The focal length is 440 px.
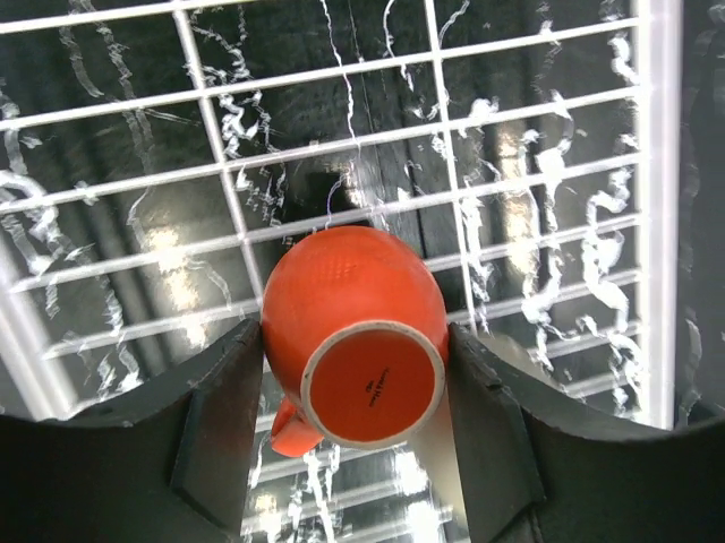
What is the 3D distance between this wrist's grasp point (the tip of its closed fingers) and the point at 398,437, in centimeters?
4.0

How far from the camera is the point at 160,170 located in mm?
195

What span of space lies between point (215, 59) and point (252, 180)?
5.3cm

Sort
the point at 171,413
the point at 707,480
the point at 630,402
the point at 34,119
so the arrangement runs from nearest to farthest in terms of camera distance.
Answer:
1. the point at 707,480
2. the point at 171,413
3. the point at 34,119
4. the point at 630,402

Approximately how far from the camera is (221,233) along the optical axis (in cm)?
20.7

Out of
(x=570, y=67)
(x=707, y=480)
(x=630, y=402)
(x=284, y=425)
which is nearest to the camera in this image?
(x=707, y=480)

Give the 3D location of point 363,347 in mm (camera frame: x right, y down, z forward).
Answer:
(0, 18, 113)

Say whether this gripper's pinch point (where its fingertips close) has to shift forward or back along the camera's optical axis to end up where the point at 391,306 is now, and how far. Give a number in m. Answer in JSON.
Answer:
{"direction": "back", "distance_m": 0.030}

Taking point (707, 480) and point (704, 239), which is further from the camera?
point (704, 239)

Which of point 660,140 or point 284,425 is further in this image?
point 660,140

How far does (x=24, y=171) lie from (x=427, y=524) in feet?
0.95

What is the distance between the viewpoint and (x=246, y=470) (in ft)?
0.40

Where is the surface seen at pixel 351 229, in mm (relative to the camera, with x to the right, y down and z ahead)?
(-4, -16, 153)

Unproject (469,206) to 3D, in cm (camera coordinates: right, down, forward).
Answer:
(5.4, -3.5, 22.5)

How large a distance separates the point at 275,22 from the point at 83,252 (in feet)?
0.44

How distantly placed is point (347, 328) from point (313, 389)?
0.02 meters

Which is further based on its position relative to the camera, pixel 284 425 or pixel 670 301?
pixel 670 301

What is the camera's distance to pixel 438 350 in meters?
0.13

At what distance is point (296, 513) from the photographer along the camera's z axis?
0.26 metres

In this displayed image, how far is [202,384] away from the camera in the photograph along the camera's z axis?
9.0cm

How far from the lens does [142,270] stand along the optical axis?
20.6 cm

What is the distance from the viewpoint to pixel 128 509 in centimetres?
6.3

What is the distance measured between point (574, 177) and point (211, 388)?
21.3 centimetres

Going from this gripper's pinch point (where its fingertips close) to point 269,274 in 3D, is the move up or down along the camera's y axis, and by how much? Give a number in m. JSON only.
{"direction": "up", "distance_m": 0.020}

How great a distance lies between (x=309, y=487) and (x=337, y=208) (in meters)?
0.16

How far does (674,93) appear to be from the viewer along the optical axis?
0.23 metres

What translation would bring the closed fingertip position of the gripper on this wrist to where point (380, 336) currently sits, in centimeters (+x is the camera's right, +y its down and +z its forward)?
(0.6, -0.4, -3.6)
